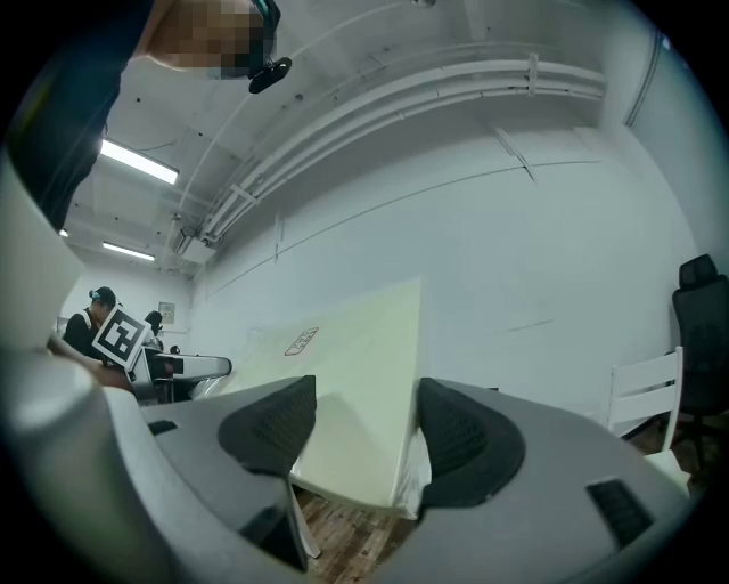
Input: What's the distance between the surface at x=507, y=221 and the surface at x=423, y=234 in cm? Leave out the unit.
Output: 55.8
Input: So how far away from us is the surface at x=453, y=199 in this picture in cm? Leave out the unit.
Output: 102.2
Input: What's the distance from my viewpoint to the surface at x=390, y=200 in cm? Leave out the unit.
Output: 124.6
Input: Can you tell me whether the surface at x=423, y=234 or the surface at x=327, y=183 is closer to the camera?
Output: surface at x=423, y=234
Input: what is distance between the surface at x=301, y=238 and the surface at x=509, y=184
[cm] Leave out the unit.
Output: 183.3
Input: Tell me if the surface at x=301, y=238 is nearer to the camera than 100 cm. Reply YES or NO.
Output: NO
